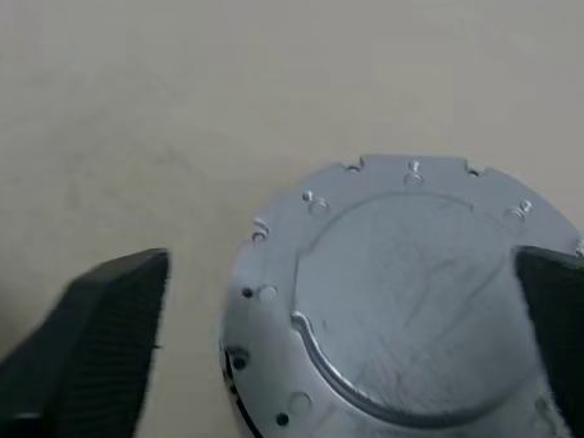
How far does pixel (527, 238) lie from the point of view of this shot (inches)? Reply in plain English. Looking through the camera, pixel (527, 238) is about 4.9 in away.
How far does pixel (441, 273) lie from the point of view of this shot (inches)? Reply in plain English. Looking through the camera, pixel (441, 273) is about 4.7 in away.
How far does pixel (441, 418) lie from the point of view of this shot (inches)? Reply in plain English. Looking through the camera, pixel (441, 418) is about 4.1 in away.
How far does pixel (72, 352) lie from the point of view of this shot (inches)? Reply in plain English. Looking through the camera, pixel (72, 352) is about 2.4 in away.
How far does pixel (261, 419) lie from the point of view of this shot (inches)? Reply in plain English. Looking through the camera, pixel (261, 419) is about 4.2 in away.
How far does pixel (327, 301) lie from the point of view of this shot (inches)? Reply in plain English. Looking through the camera, pixel (327, 301) is about 4.6 in away.
